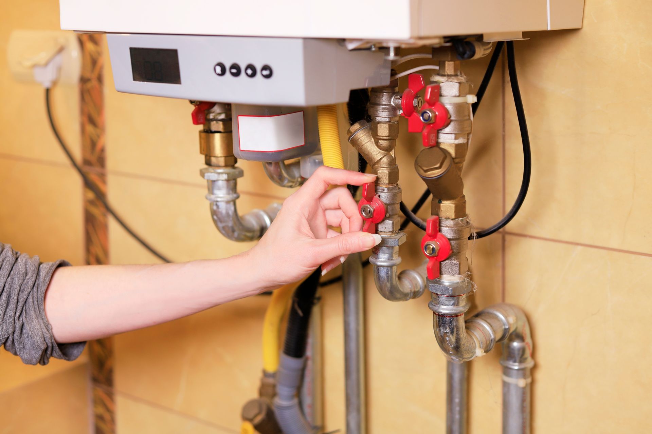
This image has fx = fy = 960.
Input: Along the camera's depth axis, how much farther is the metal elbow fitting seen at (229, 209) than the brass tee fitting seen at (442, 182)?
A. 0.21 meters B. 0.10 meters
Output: A
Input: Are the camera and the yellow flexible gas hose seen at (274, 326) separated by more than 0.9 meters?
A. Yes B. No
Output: A
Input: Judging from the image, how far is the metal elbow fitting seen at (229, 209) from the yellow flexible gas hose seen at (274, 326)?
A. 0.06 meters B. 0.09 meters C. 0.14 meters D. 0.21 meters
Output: D
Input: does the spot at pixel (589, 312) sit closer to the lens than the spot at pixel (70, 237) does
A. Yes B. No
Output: A
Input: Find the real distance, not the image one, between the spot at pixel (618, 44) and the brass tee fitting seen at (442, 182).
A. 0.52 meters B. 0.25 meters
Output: B
